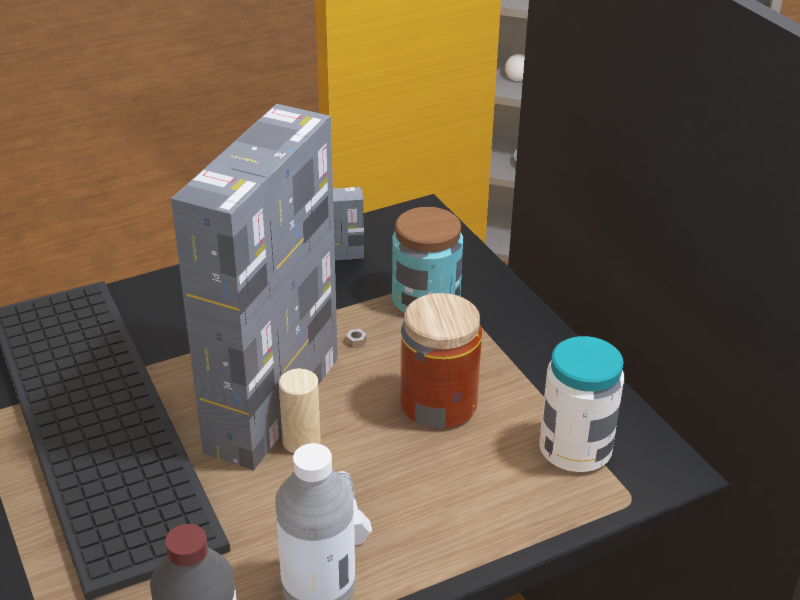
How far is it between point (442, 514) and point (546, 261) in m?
0.581

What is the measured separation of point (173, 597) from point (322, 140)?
0.437 meters

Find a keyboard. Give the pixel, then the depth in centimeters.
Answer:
(101, 437), 116.2 centimeters

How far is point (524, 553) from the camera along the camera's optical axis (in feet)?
3.522

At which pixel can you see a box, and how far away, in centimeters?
(258,277), 105.2 centimeters

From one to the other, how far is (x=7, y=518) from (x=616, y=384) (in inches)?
22.55

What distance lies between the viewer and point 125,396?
1.210m

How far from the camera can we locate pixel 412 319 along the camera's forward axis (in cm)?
115.0

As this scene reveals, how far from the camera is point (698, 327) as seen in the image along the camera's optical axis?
1.345 metres

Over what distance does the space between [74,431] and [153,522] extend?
151 mm

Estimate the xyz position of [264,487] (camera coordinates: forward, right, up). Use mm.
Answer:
(1135, -128, -177)

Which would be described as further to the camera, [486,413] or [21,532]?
[486,413]

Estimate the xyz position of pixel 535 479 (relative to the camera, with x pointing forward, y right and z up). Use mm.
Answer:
(1146, 130, -172)

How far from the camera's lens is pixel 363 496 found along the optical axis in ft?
3.696

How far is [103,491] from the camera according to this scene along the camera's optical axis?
1105 millimetres

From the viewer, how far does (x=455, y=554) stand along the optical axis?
1.071 meters

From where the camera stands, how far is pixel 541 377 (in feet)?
4.152

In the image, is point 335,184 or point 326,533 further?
point 335,184

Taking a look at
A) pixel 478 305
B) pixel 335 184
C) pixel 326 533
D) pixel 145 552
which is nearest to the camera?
pixel 326 533
